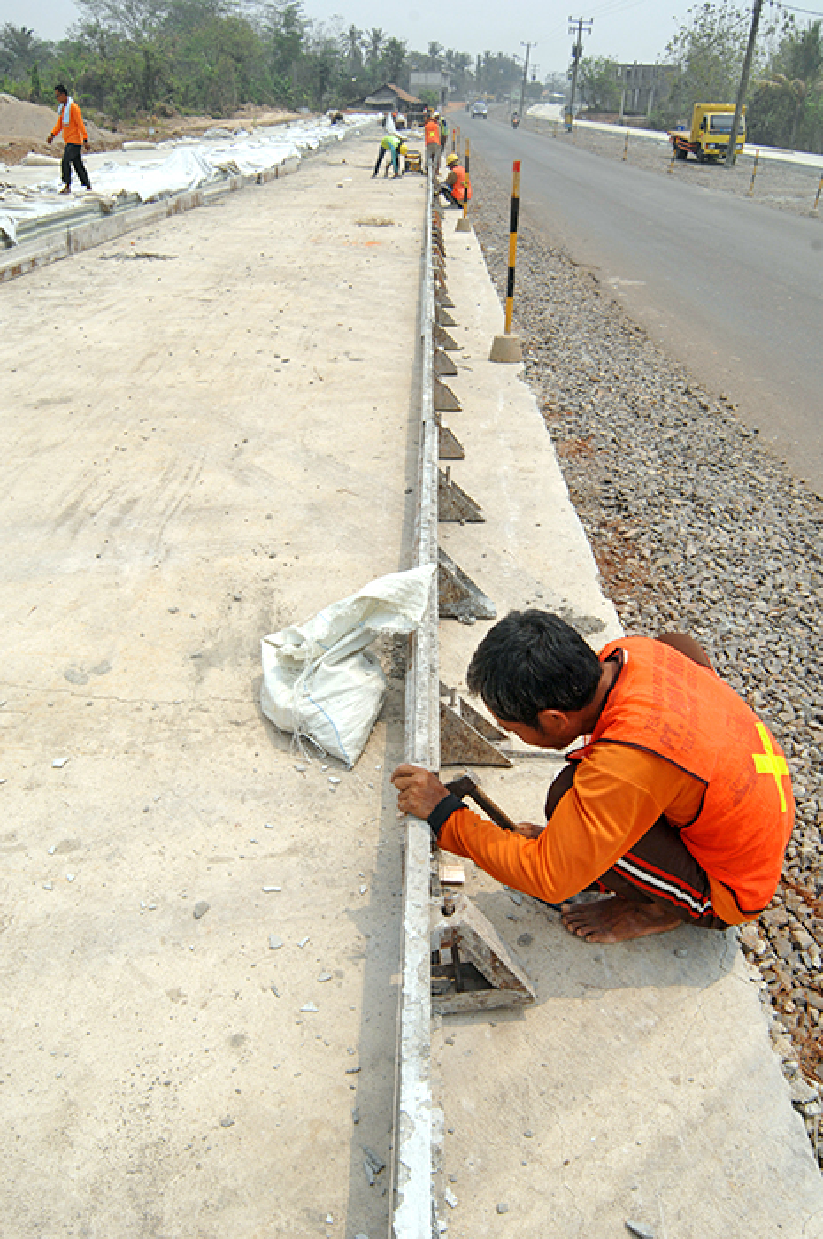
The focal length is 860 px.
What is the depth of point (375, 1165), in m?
1.948
